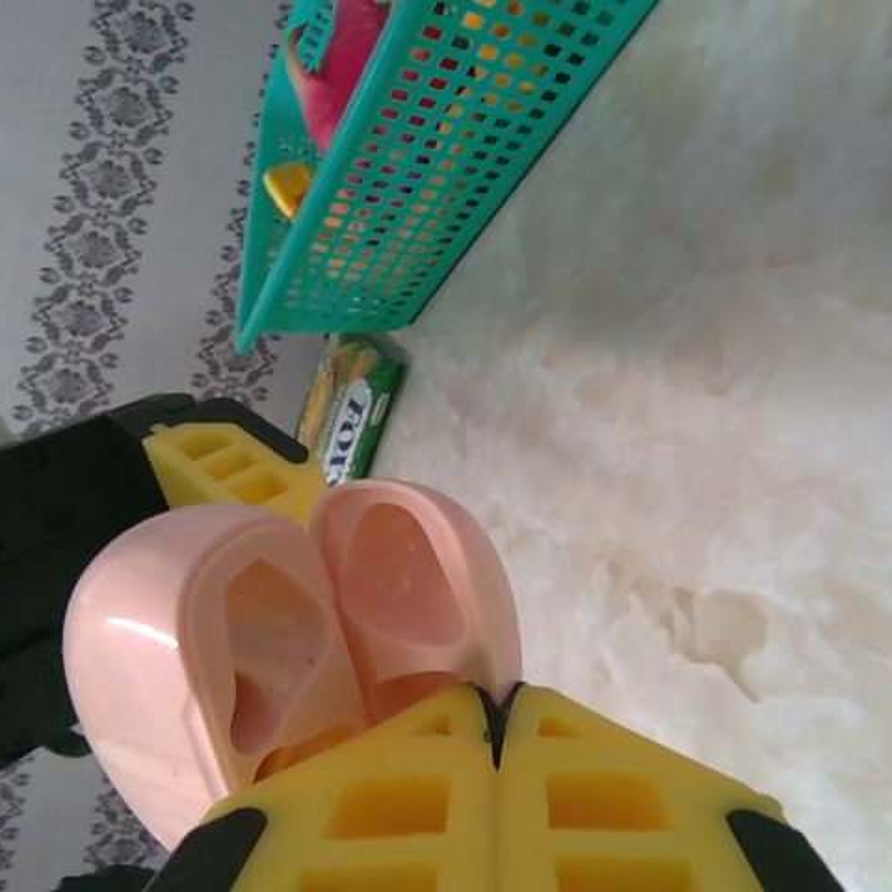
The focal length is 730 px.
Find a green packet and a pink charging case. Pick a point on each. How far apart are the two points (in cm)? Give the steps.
Green packet: pixel (361, 367), depth ≈ 50.6 cm
Pink charging case: pixel (238, 640), depth ≈ 8.0 cm
Difference in the image plane ≈ 10.3 cm
Depth difference = 50.6 − 8.0 = 42.6 cm
Distance = √(difference in the image plane² + depth difference²) = √(10.3² + 42.6²) = 43.8 cm
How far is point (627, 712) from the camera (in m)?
0.252
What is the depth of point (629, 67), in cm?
32.2
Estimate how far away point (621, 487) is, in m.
0.276
